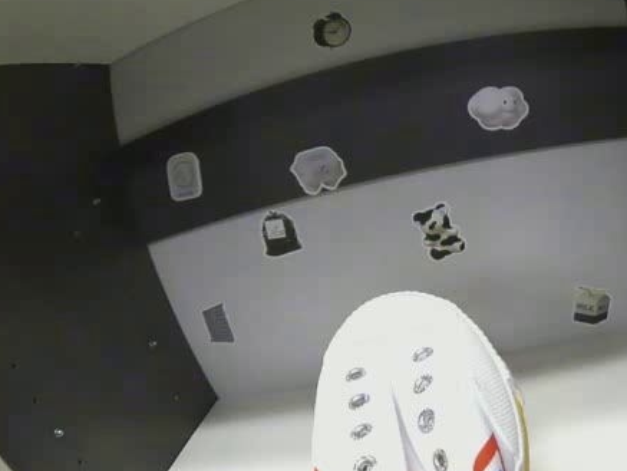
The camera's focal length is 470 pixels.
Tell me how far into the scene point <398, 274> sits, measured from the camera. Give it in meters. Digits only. 0.404
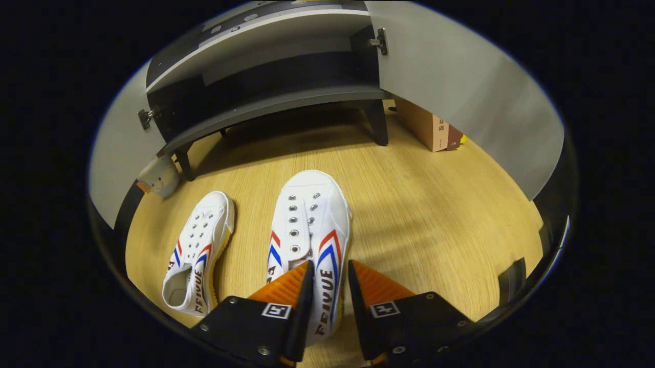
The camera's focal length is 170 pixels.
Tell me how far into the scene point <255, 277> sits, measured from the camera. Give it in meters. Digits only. 0.149
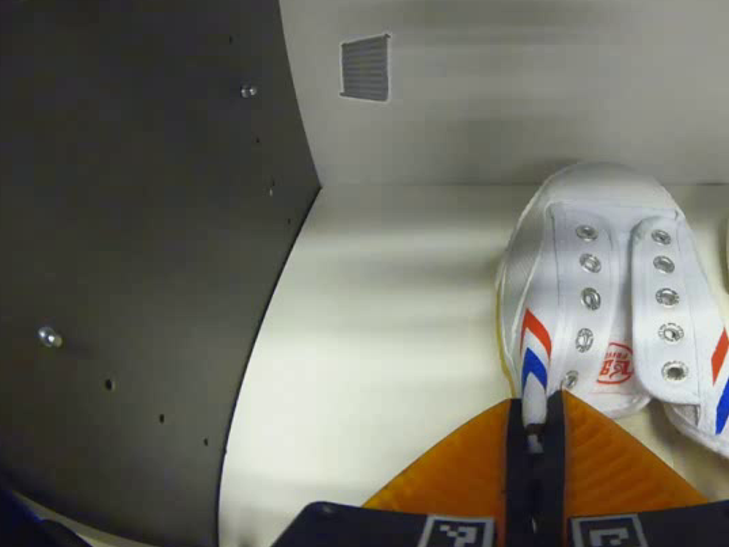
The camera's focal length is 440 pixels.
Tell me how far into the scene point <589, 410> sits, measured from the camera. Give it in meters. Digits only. 0.116
